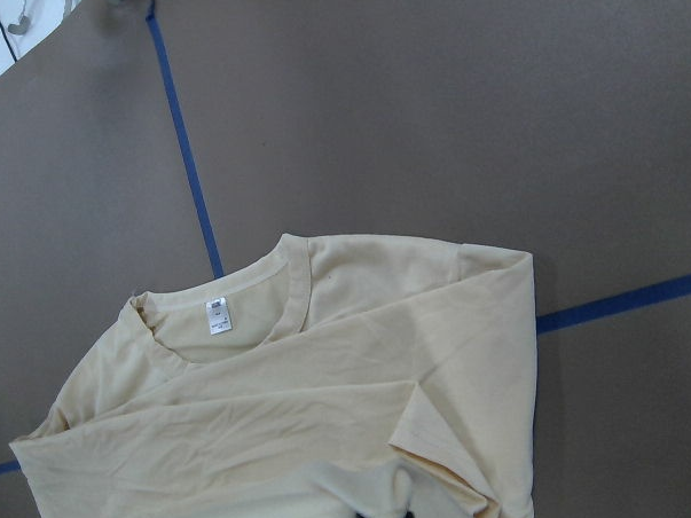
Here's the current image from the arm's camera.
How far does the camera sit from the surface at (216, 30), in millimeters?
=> 433
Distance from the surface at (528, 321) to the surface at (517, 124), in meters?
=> 0.120
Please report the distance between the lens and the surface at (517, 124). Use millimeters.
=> 327
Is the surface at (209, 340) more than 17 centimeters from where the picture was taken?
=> Yes.
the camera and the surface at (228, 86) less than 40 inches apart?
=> Yes.
